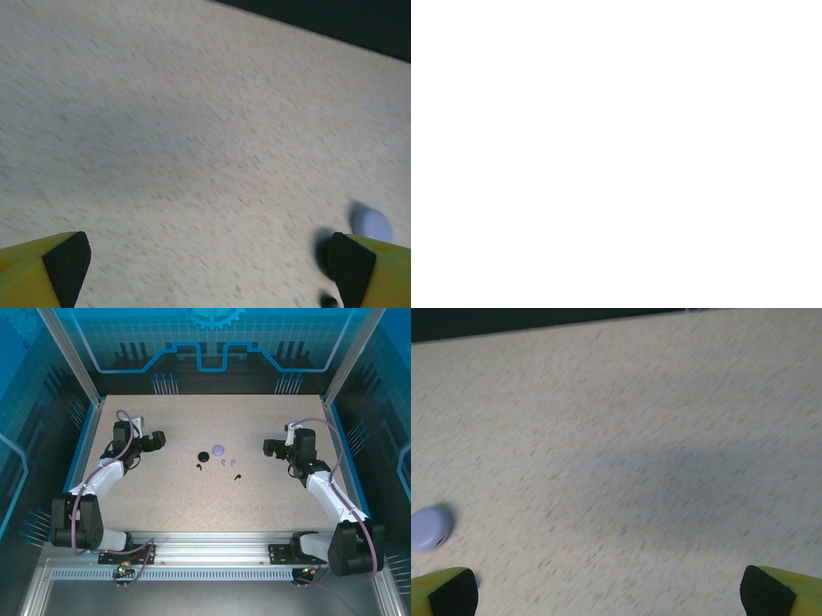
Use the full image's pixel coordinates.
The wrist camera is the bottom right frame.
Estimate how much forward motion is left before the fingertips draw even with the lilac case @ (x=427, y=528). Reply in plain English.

It's 16.2 centimeters.

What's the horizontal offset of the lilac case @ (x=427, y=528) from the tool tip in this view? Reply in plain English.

It's 18.7 centimeters to the left.

